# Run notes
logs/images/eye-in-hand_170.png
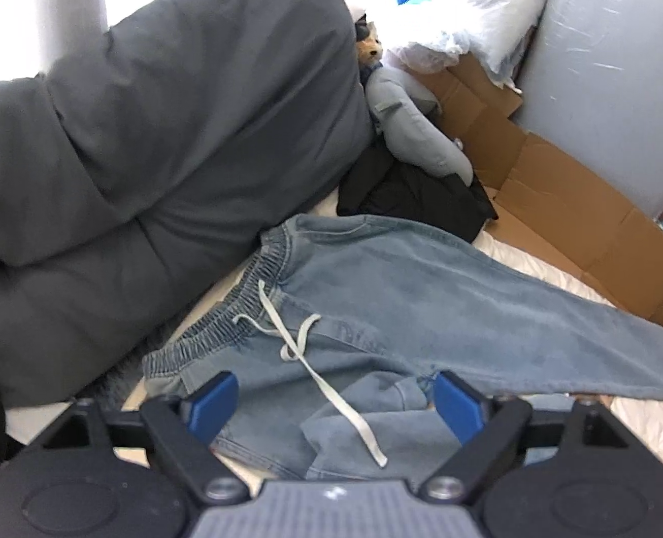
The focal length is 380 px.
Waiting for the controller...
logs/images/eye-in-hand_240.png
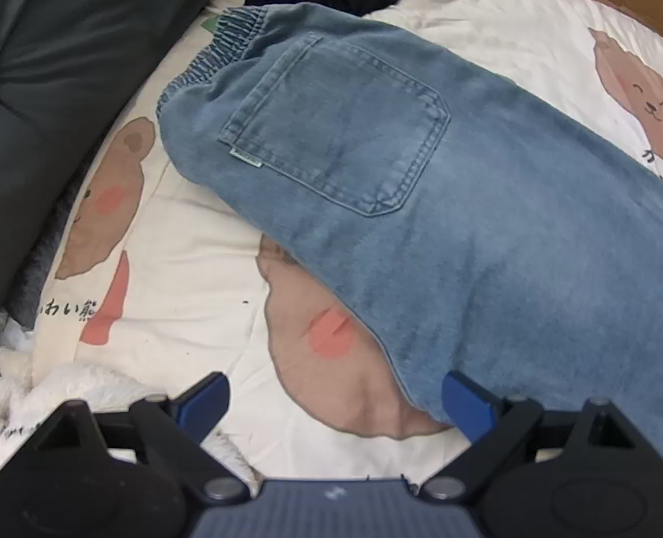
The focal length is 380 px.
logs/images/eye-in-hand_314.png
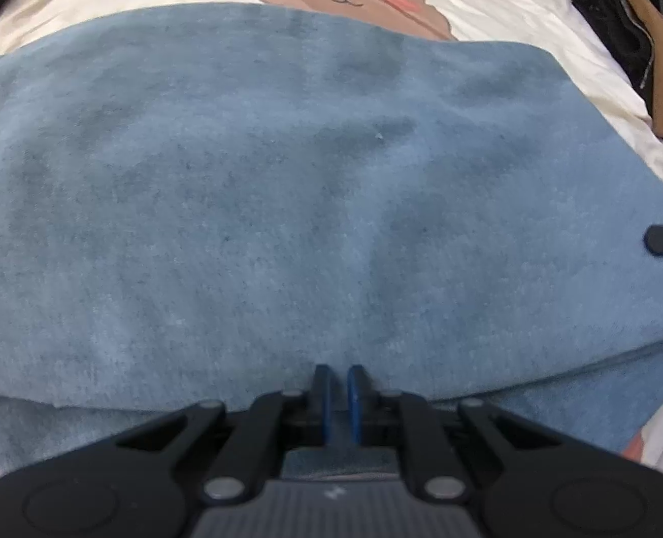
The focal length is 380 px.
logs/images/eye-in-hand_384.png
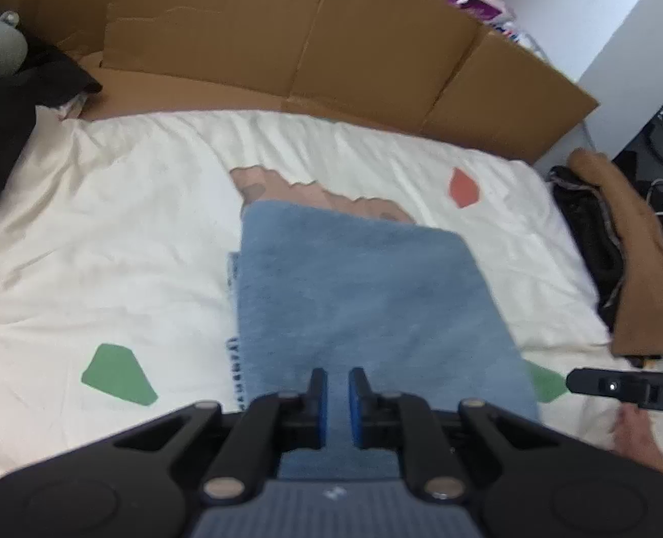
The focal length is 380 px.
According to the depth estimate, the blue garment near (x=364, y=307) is 230 mm from the camera.
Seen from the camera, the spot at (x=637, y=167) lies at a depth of 695 mm.
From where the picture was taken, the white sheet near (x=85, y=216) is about 241 mm away.
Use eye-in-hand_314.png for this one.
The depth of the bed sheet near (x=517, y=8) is 359 mm.
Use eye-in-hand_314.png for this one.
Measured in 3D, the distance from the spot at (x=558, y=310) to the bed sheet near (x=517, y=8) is 423 mm.
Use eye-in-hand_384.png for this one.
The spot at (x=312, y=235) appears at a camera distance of 244 mm.
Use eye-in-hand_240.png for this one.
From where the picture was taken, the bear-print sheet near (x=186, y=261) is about 325 mm away.
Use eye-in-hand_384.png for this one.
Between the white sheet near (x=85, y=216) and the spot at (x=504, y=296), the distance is 373 mm.
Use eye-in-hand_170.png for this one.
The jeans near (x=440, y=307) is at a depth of 577 mm.
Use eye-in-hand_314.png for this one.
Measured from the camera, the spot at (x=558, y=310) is 168 mm away.
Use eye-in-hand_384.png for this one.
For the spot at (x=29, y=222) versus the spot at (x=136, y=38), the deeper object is the spot at (x=136, y=38).
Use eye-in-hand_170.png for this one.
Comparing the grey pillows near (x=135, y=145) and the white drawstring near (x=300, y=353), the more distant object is the white drawstring.
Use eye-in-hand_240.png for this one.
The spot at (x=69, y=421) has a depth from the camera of 73 mm.
